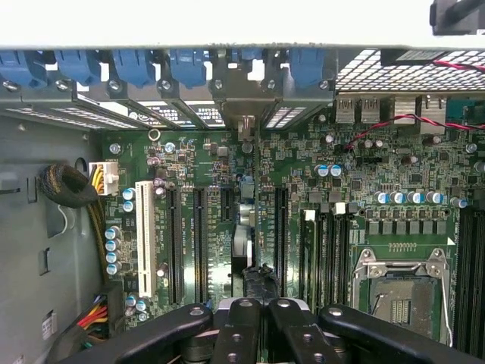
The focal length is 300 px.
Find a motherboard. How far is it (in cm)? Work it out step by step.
Position in the image: (352, 224)
Endpoints: (106, 213), (459, 229)
Span in the image = sqrt((459 - 106)^2 + (229 - 213)^2) = 353 px
Real span ≈ 27.3 cm
Distance = focal length * real span / span in the image = 300 * 27.3 / 353 = 23.2 cm
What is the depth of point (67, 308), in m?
0.192
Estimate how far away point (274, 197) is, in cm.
22.7
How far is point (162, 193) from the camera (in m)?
0.219
